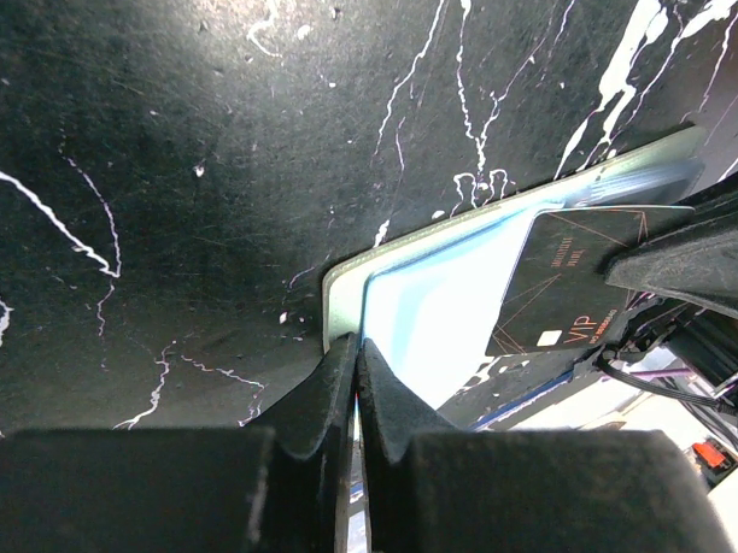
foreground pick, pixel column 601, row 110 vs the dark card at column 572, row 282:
pixel column 601, row 110
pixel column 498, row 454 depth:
33 millimeters
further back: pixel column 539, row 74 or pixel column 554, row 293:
pixel column 554, row 293
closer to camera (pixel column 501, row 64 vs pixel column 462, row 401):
pixel column 501, row 64
